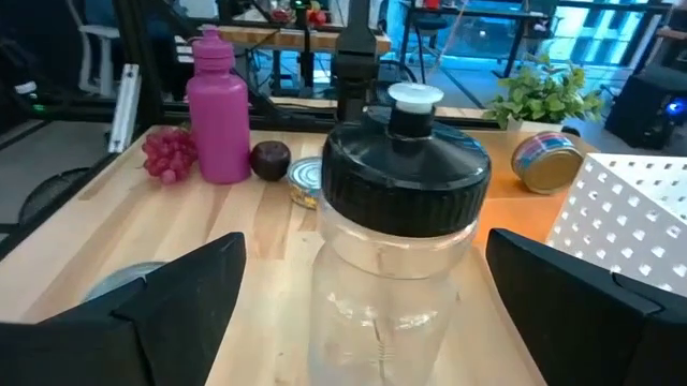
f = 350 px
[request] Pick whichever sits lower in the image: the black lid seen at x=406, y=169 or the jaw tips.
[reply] The jaw tips.
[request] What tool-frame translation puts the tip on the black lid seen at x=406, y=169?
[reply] Right 1.1 centimetres / up 2.0 centimetres / forward 1.7 centimetres.
